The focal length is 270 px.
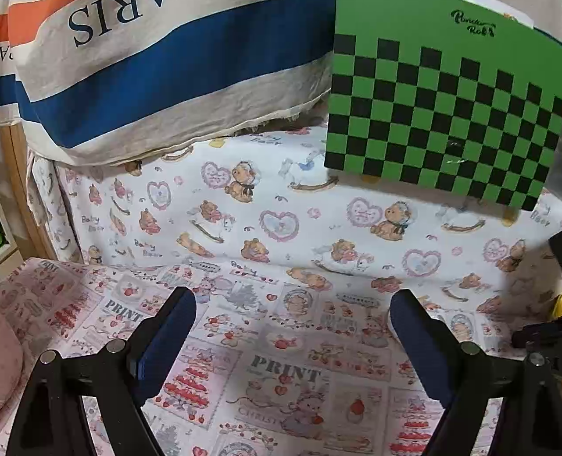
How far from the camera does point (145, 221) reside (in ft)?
0.943

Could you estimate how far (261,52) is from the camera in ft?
0.604

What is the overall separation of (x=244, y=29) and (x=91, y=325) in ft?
1.020

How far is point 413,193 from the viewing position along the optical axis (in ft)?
0.623

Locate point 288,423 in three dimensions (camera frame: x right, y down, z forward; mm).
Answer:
(4, 138, 153)

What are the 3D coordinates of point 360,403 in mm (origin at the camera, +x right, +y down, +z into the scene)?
(59, 133, 166)

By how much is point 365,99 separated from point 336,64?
2.8 centimetres

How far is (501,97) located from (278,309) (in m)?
0.254

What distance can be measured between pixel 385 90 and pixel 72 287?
0.380m

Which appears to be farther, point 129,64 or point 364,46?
point 129,64

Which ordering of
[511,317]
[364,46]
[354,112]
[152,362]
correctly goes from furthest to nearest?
[511,317] → [354,112] → [364,46] → [152,362]

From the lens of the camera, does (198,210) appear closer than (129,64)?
No

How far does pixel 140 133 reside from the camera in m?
0.214

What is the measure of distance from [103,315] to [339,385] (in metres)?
0.239

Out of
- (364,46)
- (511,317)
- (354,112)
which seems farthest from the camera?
(511,317)

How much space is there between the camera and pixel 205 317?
23.7cm

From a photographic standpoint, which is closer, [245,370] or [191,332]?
[245,370]

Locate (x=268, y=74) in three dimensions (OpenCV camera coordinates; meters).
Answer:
(-0.012, -0.129, 0.200)

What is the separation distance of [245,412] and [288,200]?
17.3 cm

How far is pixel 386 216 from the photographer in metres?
0.206

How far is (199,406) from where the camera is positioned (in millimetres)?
162

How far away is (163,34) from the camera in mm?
161

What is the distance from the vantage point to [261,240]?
25.6 cm
